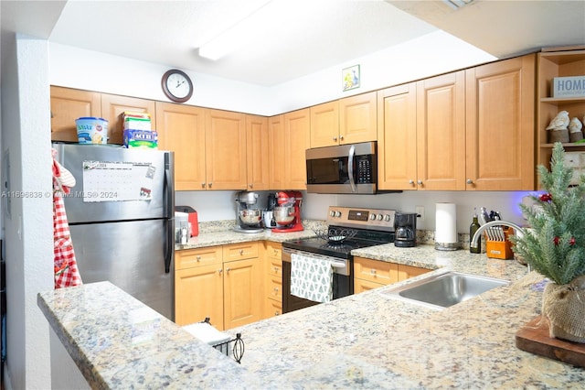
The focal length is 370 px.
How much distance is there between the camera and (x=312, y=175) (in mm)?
3342

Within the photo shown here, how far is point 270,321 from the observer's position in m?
1.33

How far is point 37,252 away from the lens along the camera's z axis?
1.69 meters

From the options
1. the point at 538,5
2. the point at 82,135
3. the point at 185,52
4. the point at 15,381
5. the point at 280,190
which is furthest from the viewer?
the point at 280,190

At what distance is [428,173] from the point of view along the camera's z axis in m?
2.57

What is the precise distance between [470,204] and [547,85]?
92 cm

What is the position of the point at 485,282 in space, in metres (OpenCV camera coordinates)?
(1.00, 0.45, 1.90)

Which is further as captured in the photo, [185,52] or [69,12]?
[185,52]

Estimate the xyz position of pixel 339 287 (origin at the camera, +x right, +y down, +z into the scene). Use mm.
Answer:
(347, 683, 2697)

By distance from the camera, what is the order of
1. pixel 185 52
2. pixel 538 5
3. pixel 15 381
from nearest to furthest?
pixel 538 5
pixel 15 381
pixel 185 52

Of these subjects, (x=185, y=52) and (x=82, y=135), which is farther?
(x=185, y=52)

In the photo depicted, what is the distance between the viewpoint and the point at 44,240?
1.71 metres

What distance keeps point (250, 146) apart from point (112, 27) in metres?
1.59

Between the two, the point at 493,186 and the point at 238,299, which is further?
the point at 238,299

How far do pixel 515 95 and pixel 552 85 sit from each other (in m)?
0.19

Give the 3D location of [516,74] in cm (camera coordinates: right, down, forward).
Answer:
(131, -70, 214)

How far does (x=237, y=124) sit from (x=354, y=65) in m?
1.24

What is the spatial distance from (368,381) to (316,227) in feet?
10.2

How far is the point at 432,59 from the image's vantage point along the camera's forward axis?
279cm

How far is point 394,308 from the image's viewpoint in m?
1.46

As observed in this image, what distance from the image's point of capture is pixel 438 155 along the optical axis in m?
2.51

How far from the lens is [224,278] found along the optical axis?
318cm

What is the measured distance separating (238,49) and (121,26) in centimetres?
87
